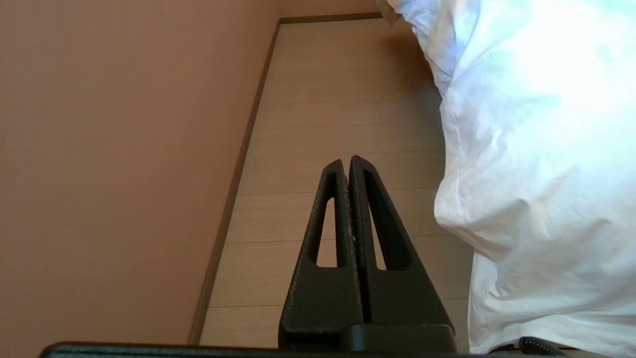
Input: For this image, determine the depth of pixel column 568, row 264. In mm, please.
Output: 413 millimeters from the camera.
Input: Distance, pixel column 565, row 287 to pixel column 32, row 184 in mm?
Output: Close to 671 millimeters.
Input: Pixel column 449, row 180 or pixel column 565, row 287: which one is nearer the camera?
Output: It's pixel column 565, row 287.
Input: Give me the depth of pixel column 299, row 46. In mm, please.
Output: 2050 millimeters from the camera.
